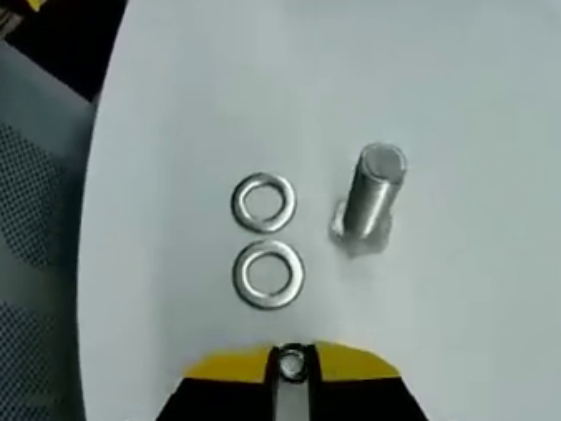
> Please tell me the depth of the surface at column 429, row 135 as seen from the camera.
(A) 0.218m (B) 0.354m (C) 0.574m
A
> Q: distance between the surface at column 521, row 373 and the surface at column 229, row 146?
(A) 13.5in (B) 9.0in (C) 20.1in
B
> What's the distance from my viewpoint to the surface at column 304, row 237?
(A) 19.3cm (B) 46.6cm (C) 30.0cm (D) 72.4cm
A
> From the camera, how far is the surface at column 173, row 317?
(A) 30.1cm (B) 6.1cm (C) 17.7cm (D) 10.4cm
C
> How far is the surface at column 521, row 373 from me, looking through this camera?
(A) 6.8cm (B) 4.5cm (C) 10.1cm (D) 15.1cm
D
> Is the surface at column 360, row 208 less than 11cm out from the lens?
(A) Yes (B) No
B
